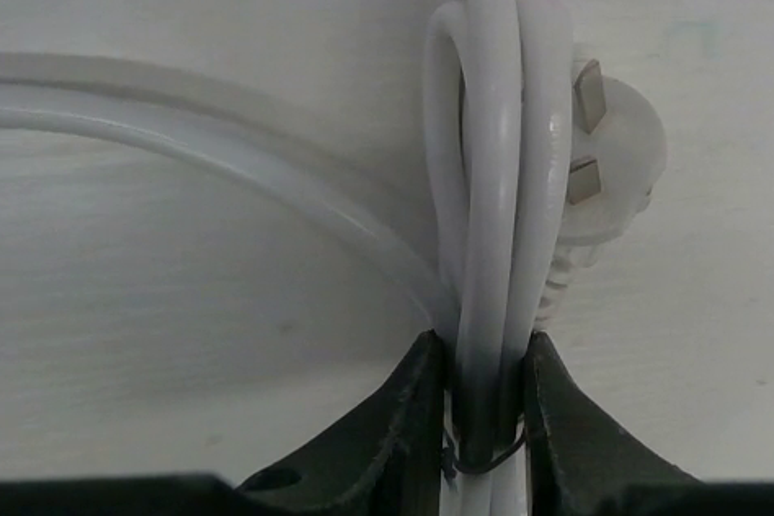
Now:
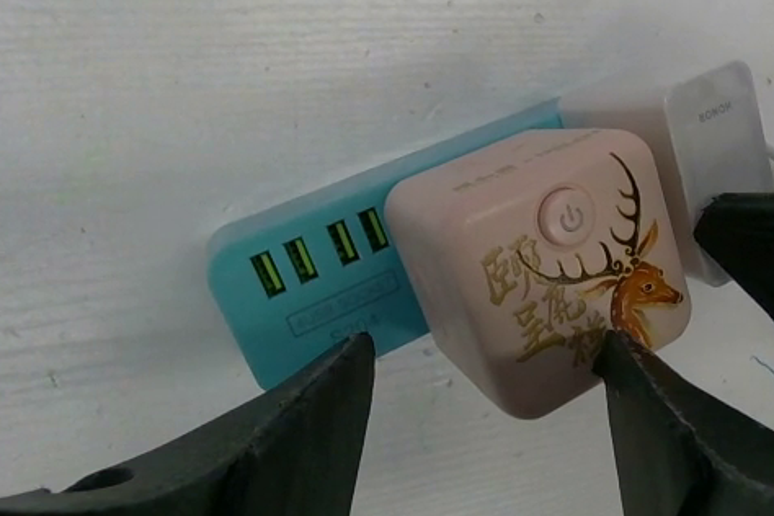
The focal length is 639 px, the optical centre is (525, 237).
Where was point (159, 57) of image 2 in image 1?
out of view
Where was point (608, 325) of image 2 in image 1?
moved
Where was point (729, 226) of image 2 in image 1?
moved
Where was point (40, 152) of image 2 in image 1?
out of view
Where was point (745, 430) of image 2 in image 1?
on the gripper
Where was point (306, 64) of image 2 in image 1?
out of view
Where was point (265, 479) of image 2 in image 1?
on the gripper
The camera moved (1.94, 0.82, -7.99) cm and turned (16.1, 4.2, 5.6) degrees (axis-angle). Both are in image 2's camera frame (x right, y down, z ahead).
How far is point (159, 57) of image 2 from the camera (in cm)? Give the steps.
Same point in image 1: out of view, so can't triangulate
Depth by eye ≈ 17.9 cm
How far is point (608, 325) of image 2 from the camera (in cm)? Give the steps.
Same point in image 1: it moved, so can't triangulate
Depth by eye ≈ 14.9 cm
